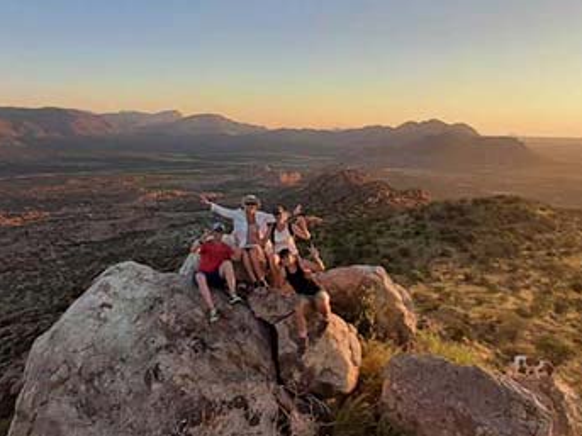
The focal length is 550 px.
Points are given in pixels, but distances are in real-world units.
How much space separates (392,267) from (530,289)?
5454 millimetres

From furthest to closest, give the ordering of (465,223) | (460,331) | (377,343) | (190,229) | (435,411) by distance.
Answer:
(190,229) > (465,223) > (460,331) > (377,343) > (435,411)

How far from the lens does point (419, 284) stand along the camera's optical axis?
2257 cm

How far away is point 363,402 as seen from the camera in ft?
25.5

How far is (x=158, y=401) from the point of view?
23.1ft

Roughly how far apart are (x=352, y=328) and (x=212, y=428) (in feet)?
9.67

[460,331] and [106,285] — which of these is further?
[460,331]

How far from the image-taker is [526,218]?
32.9m

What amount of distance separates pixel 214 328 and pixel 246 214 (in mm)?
1883

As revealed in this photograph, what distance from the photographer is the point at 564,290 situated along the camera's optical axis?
22761 millimetres

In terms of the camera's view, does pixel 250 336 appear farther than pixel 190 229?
No

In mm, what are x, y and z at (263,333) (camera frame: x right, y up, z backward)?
(-425, -1752, -8194)

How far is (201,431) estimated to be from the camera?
6894mm

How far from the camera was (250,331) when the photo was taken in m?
8.11

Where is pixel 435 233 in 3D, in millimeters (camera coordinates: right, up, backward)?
(7519, -895, -29876)

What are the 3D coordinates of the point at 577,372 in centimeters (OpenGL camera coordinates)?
(781, -429, -1563)

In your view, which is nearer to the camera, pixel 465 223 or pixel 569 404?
pixel 569 404

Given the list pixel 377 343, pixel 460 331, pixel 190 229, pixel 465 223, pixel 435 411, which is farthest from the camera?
pixel 190 229

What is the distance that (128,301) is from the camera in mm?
8204

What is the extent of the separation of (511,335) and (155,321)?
43.8 feet

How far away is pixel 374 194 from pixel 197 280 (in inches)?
1977

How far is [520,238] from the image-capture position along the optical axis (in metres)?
29.4

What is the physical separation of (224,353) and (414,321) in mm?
4585
